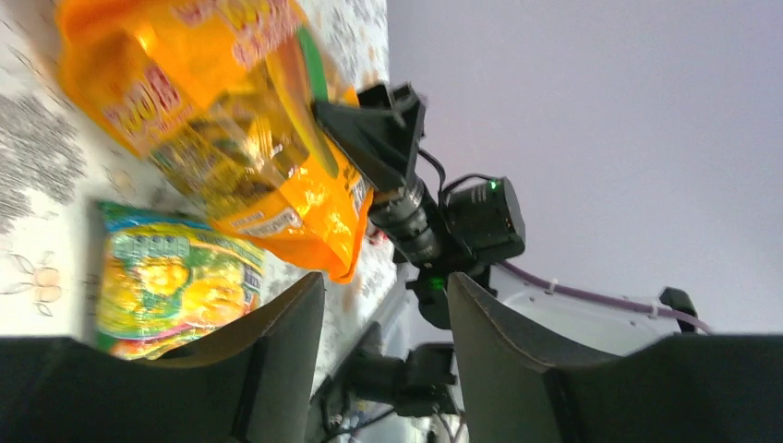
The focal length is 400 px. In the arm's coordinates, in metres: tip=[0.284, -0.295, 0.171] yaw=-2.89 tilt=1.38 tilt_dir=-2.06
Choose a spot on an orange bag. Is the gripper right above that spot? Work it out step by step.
Orange bag: pixel (197, 76)
Where the gripper would land: (72, 257)
Gap right in the image ≈ 0.005 m
Gap up in the image ≈ 0.082 m
Image right, in the arm's axes = (cos(yaw), sin(yaw)) = (cos(-2.89), sin(-2.89)) = (-0.969, -0.249)
Image up, in the arm's axes = (-sin(yaw), cos(yaw)) = (0.249, -0.969)
Move = gap right × image right + gap up × image up = 0.005 × (-0.969, -0.249) + 0.082 × (0.249, -0.969) = (0.016, -0.081) m
New position = tip + move = (0.284, -0.295) + (0.016, -0.081) = (0.300, -0.376) m
Length of the move = √(0.016² + (-0.081)²) = 0.083 m
Lined up (within 0.02 m)? 0.083 ≥ 0.02, so no
